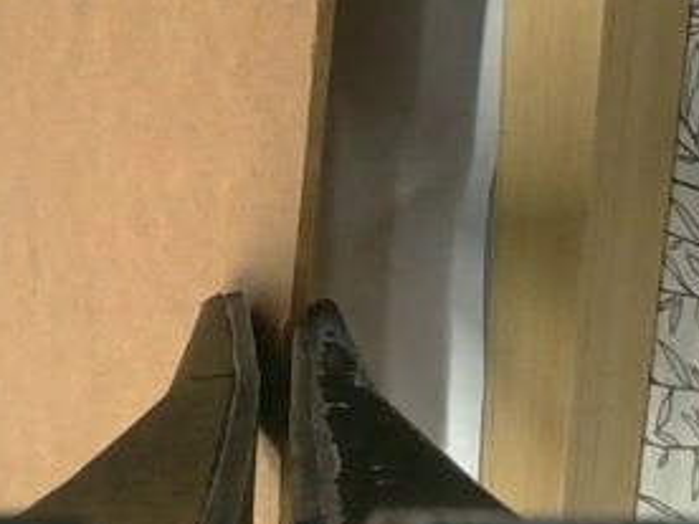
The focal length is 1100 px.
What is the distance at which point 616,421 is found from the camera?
152 millimetres

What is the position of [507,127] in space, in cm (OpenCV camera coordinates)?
(2.0, -1.7, 14.1)

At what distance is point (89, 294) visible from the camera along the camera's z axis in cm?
20.2

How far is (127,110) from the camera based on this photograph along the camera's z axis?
0.590ft

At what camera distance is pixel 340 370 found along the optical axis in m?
0.114

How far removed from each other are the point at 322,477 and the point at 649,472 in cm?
8.1

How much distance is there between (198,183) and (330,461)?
0.080 meters

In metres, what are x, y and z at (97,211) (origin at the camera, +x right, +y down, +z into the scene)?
(-0.046, -0.009, 0.195)

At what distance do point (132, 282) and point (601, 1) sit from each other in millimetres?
95

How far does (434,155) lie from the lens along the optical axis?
0.152 metres

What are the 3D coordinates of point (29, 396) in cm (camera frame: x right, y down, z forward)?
(-7.0, 2.9, 23.6)

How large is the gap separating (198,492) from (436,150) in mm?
79

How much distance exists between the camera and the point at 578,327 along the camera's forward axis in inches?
5.65

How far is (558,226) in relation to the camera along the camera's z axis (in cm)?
14.0

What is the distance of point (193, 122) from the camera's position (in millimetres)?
163

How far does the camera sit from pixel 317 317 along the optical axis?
133 mm
